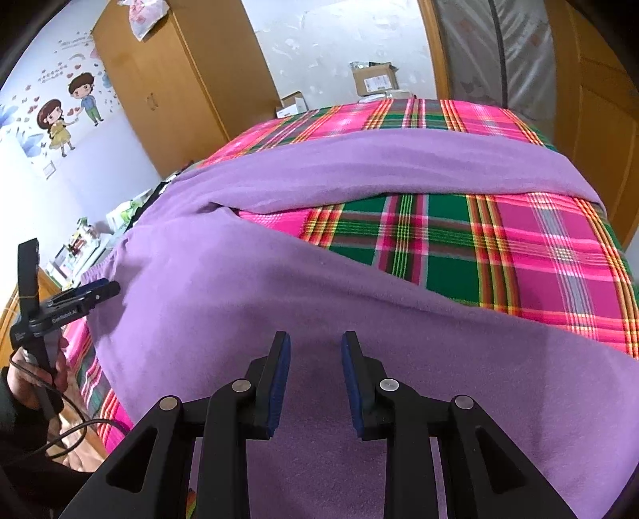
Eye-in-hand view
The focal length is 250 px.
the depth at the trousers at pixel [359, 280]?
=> 15.9 centimetres, roughly.
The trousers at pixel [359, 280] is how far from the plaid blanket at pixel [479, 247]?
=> Straight line: 9.6 centimetres.
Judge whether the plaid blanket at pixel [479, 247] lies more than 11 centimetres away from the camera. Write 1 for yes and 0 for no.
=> 1
